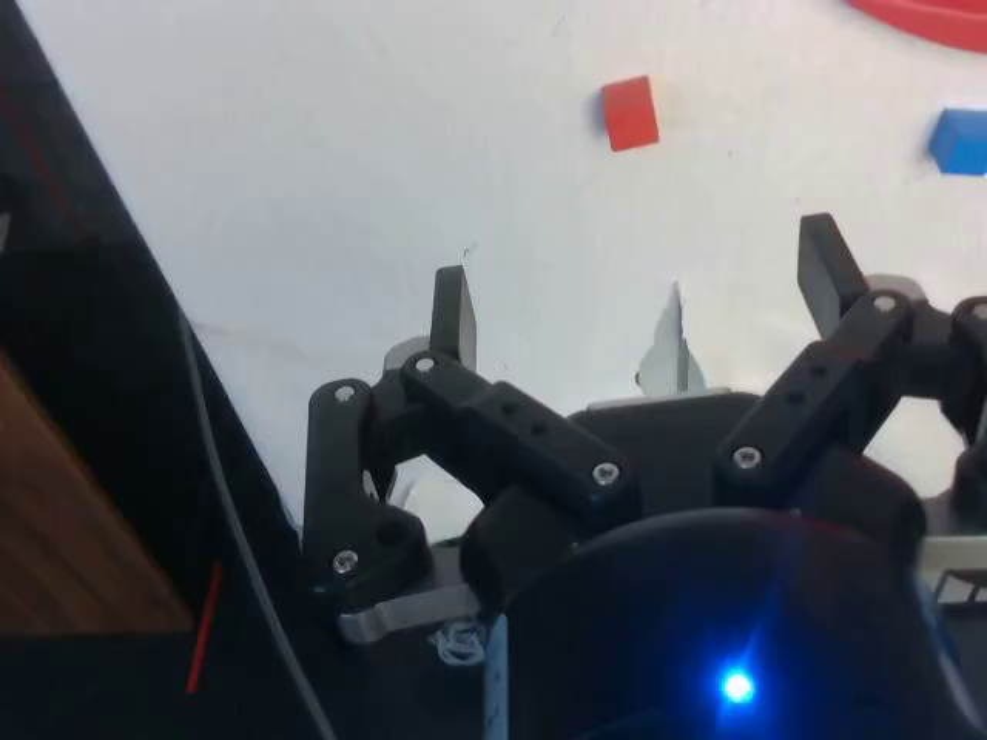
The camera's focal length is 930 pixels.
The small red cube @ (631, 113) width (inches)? Around 1.2 inches.
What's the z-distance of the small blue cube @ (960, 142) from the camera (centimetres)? Around 57.1 centimetres.
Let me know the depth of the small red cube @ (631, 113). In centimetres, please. Around 55.6 centimetres.
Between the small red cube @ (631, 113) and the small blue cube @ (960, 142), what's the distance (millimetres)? Around 201 millimetres.
